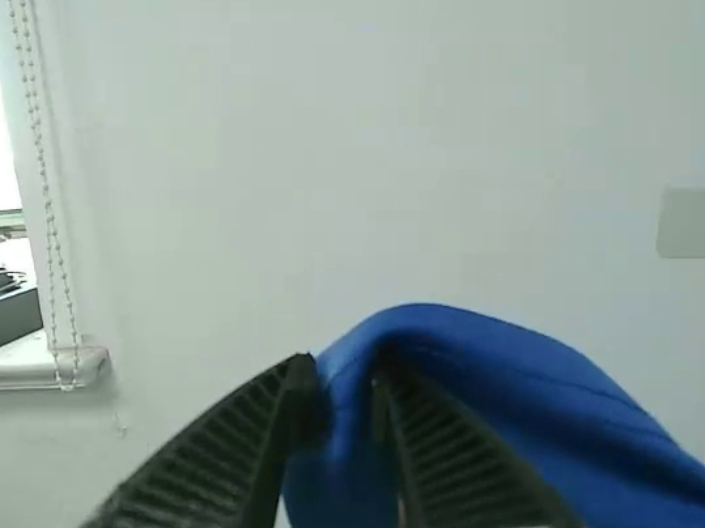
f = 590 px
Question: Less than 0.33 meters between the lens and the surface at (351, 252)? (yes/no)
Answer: No.

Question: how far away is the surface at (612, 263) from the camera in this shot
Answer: That's 0.516 meters.

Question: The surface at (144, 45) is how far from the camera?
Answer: It's roughly 0.525 meters from the lens.

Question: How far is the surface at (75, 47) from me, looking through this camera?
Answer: It's roughly 0.534 meters from the lens.

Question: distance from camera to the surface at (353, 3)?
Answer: Roughly 0.497 meters.

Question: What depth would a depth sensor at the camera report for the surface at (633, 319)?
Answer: I'd estimate 0.523 meters.

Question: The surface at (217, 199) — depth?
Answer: The camera is 0.548 meters from the surface at (217, 199).

